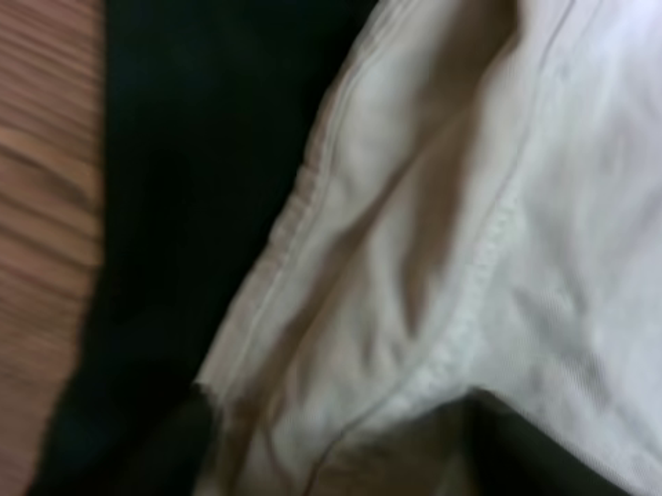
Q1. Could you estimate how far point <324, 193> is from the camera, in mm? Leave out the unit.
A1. 112

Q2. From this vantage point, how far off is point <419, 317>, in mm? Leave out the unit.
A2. 96

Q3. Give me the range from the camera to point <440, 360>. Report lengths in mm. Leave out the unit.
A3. 97

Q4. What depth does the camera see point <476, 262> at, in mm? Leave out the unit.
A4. 99

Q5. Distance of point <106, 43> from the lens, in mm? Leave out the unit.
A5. 129

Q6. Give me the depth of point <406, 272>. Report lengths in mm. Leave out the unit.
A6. 100

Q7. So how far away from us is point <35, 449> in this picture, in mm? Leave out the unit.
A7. 123

